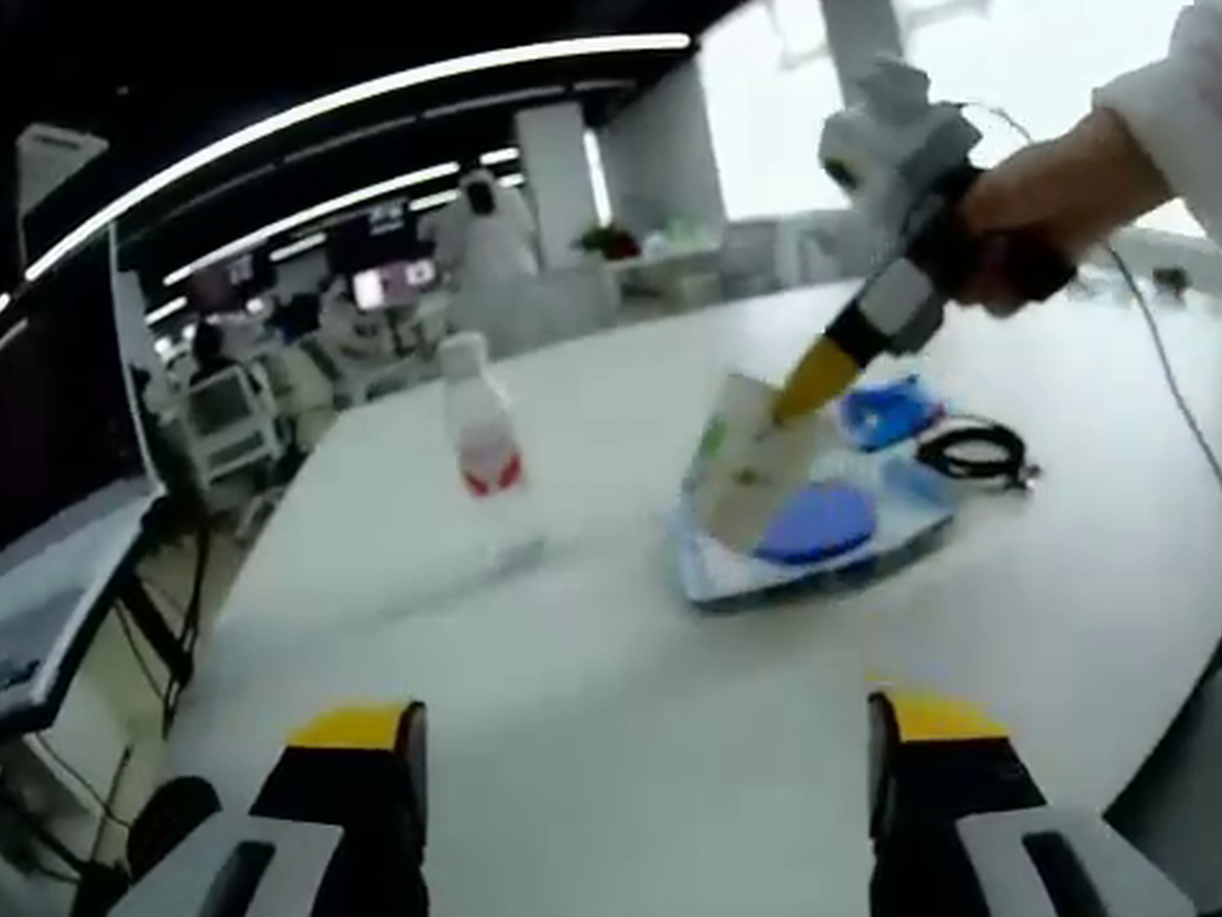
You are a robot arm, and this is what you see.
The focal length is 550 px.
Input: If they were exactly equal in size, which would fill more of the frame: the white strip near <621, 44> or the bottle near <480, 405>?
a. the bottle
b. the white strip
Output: a. the bottle
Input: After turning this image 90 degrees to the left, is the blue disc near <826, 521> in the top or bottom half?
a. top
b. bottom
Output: a. top
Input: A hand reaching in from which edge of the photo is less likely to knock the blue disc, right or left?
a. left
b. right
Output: a. left
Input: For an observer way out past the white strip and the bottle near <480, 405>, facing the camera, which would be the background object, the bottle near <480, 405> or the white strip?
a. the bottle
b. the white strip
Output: a. the bottle
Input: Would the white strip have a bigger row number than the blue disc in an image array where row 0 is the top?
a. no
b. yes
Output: a. no
